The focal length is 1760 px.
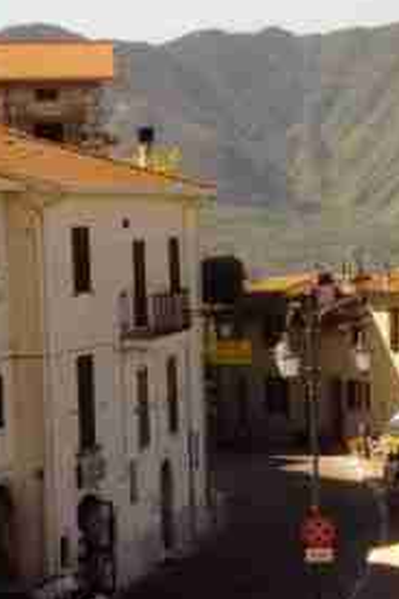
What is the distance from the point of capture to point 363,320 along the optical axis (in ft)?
207

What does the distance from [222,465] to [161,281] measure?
16.7 meters

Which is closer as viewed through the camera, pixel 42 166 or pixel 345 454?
pixel 42 166

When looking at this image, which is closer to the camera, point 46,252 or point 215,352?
point 46,252

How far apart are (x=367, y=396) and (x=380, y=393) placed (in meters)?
0.78

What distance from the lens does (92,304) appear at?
41372 mm

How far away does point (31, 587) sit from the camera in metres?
36.2

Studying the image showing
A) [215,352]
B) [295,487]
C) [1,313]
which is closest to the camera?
[1,313]

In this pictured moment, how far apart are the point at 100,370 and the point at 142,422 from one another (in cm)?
346

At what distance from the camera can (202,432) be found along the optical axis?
163 ft

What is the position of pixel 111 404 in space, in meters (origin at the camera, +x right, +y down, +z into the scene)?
(-2.11, 2.52, 42.32)

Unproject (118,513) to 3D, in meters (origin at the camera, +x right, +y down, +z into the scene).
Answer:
(-1.96, 5.15, 42.55)

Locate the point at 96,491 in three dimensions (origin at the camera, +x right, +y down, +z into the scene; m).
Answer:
(-2.41, 4.49, 41.27)

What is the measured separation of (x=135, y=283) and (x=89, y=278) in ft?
10.4

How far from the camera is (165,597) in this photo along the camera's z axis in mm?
40754

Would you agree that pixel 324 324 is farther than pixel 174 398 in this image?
Yes

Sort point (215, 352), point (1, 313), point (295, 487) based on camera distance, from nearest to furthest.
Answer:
point (1, 313)
point (215, 352)
point (295, 487)

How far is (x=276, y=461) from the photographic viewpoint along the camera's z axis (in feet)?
204

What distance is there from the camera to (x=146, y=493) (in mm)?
44785

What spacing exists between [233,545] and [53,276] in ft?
36.8

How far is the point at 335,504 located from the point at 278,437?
15997 mm

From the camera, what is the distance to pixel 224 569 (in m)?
43.6

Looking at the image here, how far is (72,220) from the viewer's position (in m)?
40.5
